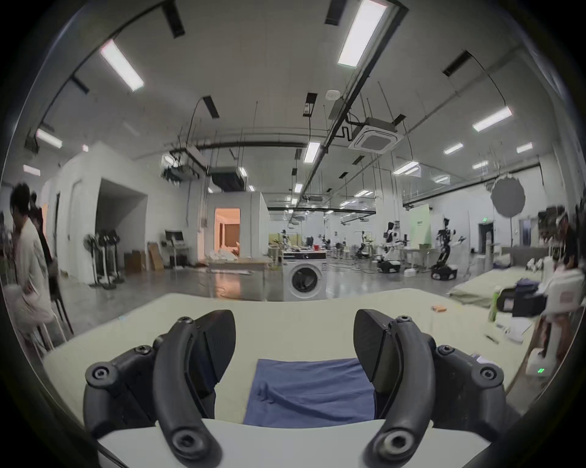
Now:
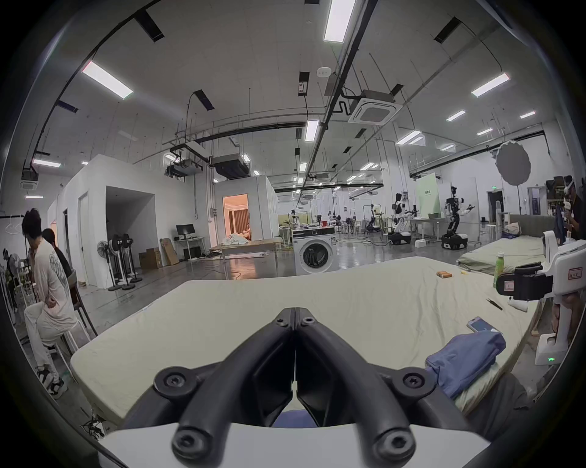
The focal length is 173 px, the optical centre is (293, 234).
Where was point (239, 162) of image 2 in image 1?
[236, 175]
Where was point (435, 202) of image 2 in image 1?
[426, 233]
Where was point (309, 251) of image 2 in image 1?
[298, 274]
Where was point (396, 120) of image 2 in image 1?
[395, 150]
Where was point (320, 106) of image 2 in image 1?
[323, 129]
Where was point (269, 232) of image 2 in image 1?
[258, 250]
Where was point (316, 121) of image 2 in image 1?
[317, 143]
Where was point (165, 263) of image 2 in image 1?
[149, 268]
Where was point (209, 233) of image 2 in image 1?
[197, 243]
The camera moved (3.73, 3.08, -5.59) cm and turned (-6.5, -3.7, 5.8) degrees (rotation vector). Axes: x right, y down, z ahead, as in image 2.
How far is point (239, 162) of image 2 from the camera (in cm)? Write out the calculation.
In image 1: (236, 175)
Lens distortion: too large to triangulate
Estimated depth ~ 569.1 cm
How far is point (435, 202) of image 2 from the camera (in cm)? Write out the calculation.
In image 1: (426, 233)
Lens distortion: too large to triangulate
Estimated depth ~ 414.3 cm
